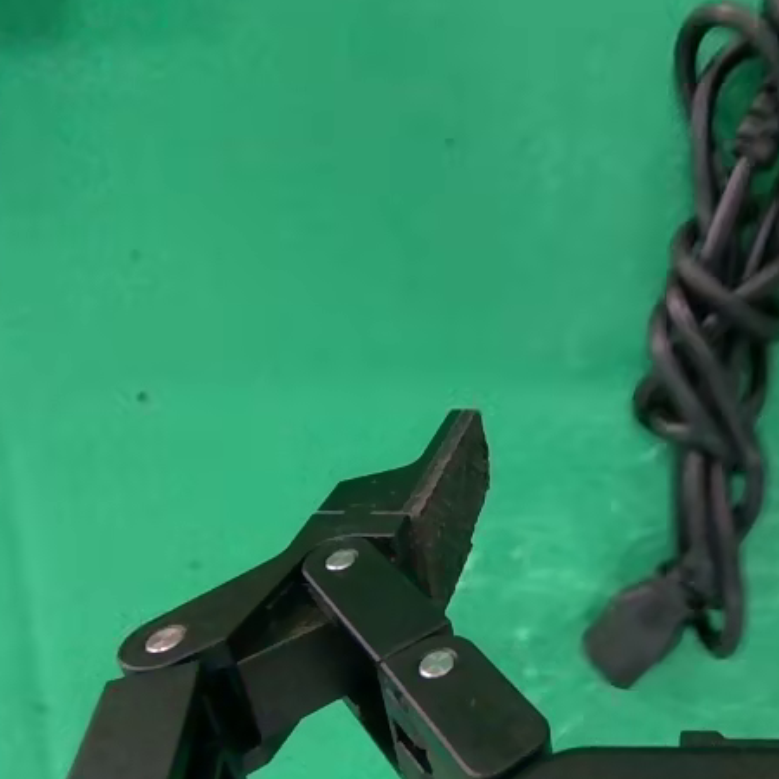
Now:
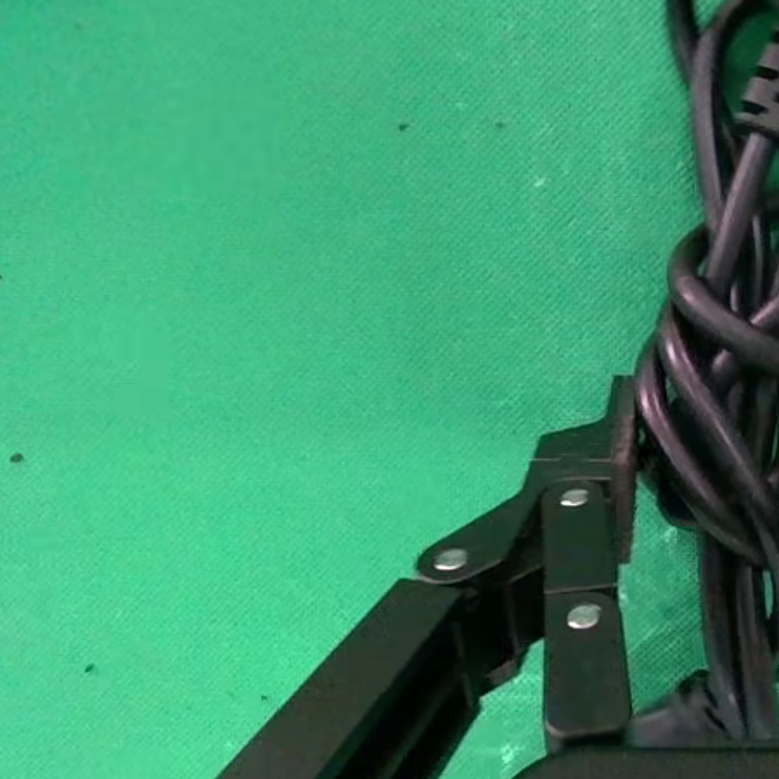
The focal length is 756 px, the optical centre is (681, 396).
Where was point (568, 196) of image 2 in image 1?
[578, 195]
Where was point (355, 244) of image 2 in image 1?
[414, 231]
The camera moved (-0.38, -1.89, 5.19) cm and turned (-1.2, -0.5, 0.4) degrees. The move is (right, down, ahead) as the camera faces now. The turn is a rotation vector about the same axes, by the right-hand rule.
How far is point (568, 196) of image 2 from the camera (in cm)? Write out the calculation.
In image 1: (578, 195)
Lens distortion: small
Corrected for the turn = (578, 195) rotated by (1.2, 0.5, -0.4) degrees = (583, 179)
Shift in y = 179 - 196 = -17 px
Pixels from centre = 179 - 396 = -217 px
Depth = (focal length * move down - pixels from centre * move ahead) / shift = (756 * (-1.89) - (-217) * 5.19) / (-17) = (-1428.84 - (-1126.23)) / (-17) = -302.61 / (-17) = 17.8 cm
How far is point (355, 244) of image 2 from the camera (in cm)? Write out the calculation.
In image 1: (414, 231)
Lens distortion: small
Corrected for the turn = (414, 231) rotated by (1.2, 0.5, -0.4) degrees = (419, 217)
Shift in x = 419 - 355 = 64 px
Pixels from centre = 419 - 681 = -262 px
Depth = (focal length * move right - pixels from centre * move ahead) / shift = (756 * (-0.38) - (-262) * 5.19) / 64 = (-287.28 - (-1359.78)) / 64 = 1072.5 / 64 = 16.8 cm
